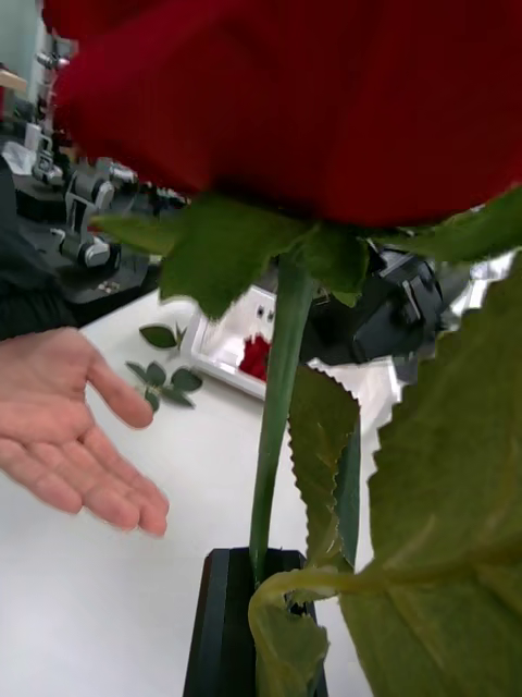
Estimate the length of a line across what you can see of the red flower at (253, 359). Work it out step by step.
Physical span ≈ 7.1 cm
Opposite edges: (252, 375), (257, 335)
Span in pixels = √((257 − 252)² + (375 − 335)²) = 40 px
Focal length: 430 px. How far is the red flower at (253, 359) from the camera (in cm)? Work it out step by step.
Depth = focal length × physical span / span in pixels = 430 × 7.1 / 40 = 76.3 cm
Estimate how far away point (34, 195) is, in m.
3.08
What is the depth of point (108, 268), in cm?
260.5
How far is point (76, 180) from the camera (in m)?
2.33
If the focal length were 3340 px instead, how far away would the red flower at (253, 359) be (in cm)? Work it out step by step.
Depth = focal length × physical span / span in pixels = 3340 × 7.1 / 40 = 592.9 cm
